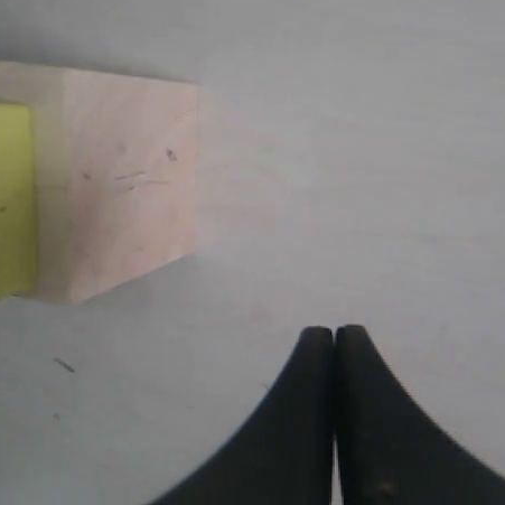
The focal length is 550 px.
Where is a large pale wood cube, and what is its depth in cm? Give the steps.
Position in the image: (117, 140)
Edges: (84, 71), (84, 298)
Apparent size = 298 − 71 = 227 px
Actual size ≈ 7.8 cm
Distance = focal length × actual size ÷ apparent size = 550 × 7.8 ÷ 227 = 18.9 cm
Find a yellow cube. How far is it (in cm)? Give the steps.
Position in the image: (5, 263)
Edges: (3, 104), (3, 295)
Apparent size = 295 − 104 = 191 px
Actual size ≈ 5.9 cm
Distance = focal length × actual size ÷ apparent size = 550 × 5.9 ÷ 191 = 17.0 cm
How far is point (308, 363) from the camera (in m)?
0.098
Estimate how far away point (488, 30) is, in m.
0.209
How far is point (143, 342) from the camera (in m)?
0.280
